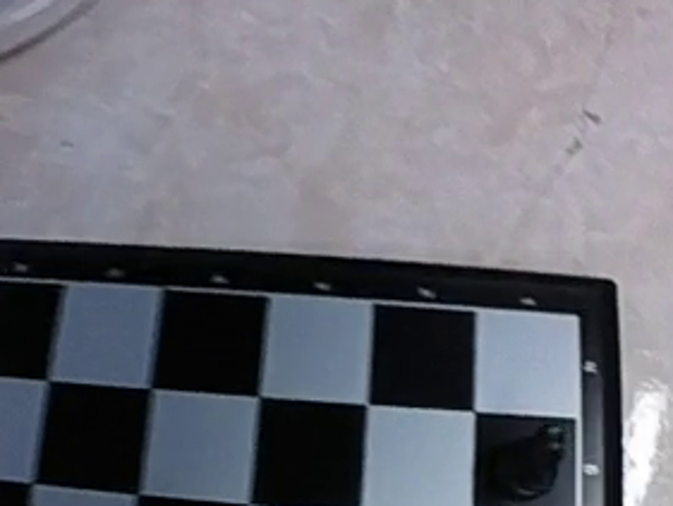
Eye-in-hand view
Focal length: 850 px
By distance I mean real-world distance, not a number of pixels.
(1) Measure how far the point at (298,444) and the point at (51,106) are from each other.
Solution: 0.160 m.
(2) How far from the camera would you say the point at (101,315) is?
Solution: 0.252 m.
(3) Compute the norm of the vector from the point at (655,10) to the point at (535,272).
Solution: 0.146 m.
(4) Where along the depth axis is the point at (51,106), counting from the camera?
Solution: 0.302 m.
(5) What is the distance between the camera and the point at (192,456)?
Solution: 0.234 m.
